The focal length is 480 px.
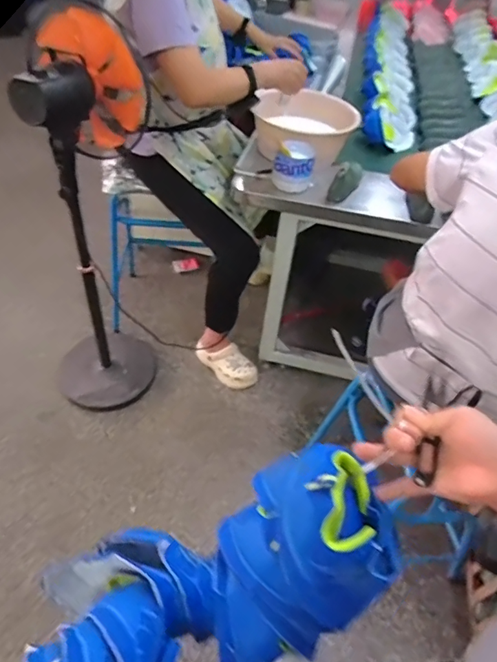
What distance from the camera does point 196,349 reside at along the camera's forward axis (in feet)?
5.585

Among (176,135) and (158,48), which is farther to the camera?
(176,135)

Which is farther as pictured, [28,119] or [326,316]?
[326,316]

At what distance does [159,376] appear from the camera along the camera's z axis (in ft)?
5.460

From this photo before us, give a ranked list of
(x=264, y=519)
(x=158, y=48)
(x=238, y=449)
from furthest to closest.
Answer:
1. (x=238, y=449)
2. (x=158, y=48)
3. (x=264, y=519)

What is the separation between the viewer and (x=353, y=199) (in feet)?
4.632

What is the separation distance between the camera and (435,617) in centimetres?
125.2

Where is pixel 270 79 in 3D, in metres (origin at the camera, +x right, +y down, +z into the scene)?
(0.056, -0.643, 1.209)

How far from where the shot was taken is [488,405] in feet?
2.813

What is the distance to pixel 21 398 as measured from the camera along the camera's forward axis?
1563 mm

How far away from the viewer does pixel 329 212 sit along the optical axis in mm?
1263

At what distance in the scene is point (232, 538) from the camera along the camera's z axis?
1.616ft

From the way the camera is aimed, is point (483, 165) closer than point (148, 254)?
Yes

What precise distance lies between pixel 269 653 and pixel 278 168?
1.082m

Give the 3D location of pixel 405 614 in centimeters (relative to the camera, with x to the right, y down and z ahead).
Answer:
(40.6, 73.4, 125.1)

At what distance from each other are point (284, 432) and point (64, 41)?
1.240 m

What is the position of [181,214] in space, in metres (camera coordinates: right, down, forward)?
(-0.201, -0.351, 1.429)

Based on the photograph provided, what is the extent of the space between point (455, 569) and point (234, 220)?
3.691ft

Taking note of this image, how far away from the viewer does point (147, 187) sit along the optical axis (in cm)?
143.3

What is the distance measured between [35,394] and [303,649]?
1353 millimetres

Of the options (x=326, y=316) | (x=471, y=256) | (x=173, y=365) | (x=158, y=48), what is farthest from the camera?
(x=326, y=316)

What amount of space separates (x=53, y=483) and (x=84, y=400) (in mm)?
283

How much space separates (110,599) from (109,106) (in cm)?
108.2
